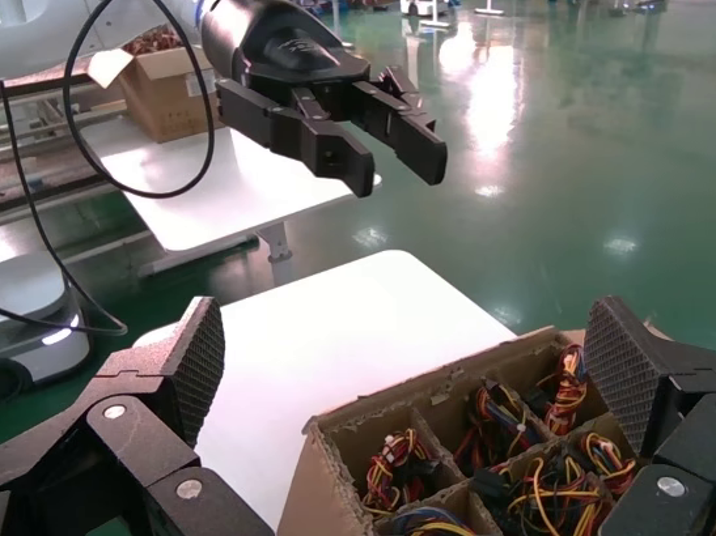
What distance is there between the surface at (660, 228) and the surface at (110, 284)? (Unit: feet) 7.2 ft
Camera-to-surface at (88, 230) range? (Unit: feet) 8.3 ft
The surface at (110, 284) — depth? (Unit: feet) 7.2 ft
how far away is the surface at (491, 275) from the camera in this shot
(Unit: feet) 6.9 ft
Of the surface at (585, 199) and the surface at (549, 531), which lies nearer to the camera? the surface at (549, 531)
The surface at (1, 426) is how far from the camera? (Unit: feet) 5.4 ft
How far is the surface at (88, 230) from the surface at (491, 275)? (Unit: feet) 5.8 ft
